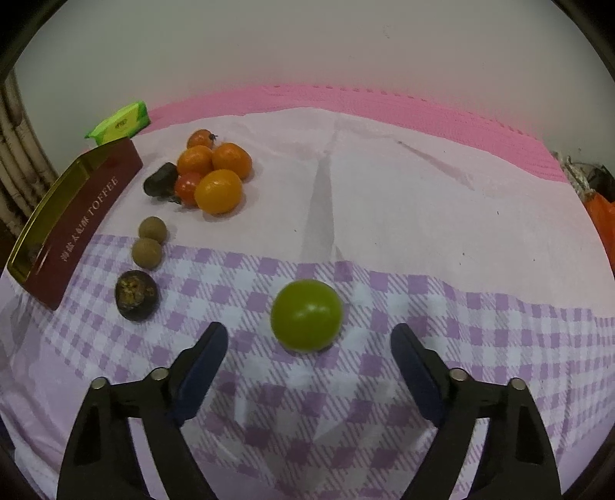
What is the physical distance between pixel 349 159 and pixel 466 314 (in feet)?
0.57

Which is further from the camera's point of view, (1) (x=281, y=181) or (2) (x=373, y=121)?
(2) (x=373, y=121)

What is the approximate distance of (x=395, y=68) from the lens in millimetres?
305

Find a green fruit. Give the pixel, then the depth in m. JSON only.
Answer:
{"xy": [306, 314], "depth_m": 0.106}

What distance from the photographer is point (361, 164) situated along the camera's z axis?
21.2 centimetres

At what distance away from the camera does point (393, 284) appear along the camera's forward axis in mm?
142

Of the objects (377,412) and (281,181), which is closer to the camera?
(377,412)

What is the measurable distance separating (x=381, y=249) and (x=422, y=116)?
28.9 centimetres

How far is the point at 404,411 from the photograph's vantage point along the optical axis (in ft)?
0.33

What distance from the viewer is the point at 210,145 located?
241mm

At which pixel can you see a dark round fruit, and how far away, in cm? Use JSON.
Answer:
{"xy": [137, 295], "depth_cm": 12.8}

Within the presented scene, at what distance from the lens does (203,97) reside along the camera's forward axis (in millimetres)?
393

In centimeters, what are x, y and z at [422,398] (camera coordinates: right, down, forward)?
(4.3, 5.2, 7.1)

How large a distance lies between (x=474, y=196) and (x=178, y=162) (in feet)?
0.96

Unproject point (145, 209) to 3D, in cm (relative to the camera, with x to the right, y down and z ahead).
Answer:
(-16.6, -5.3, 20.0)

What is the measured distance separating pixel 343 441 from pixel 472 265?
149 millimetres

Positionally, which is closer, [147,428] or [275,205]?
[147,428]

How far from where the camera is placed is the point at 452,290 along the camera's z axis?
5.51 inches

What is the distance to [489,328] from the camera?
0.12 metres
